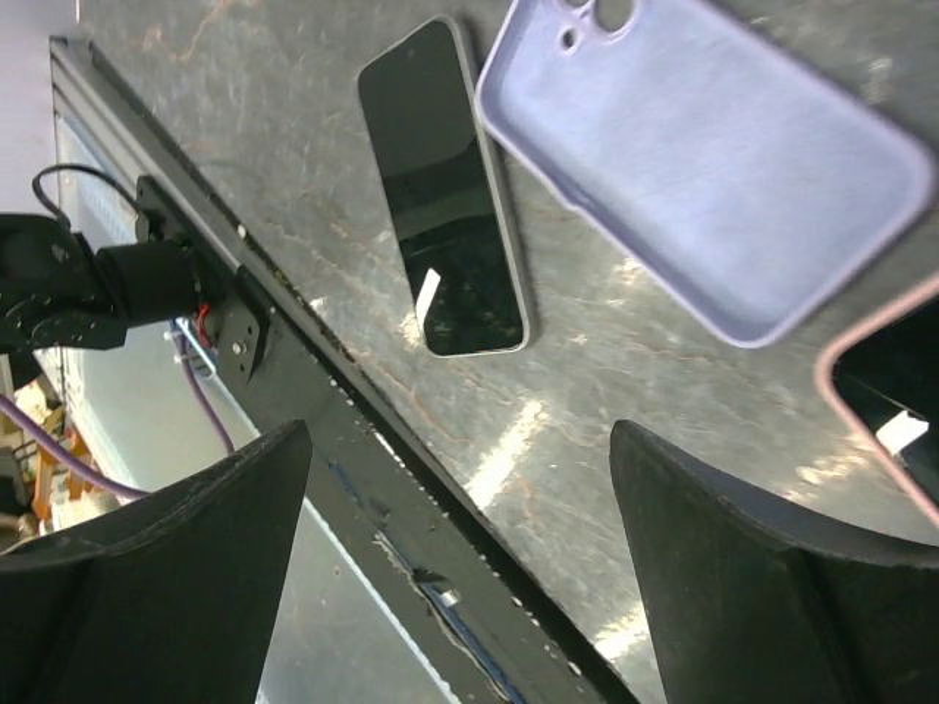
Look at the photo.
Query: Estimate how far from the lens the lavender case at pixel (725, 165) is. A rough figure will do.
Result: ~19 centimeters
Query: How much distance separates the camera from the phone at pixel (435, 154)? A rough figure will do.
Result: ~26 centimeters
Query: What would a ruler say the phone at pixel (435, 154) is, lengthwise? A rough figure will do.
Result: ~14 centimeters
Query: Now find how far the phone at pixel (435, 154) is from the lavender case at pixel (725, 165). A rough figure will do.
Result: ~13 centimeters
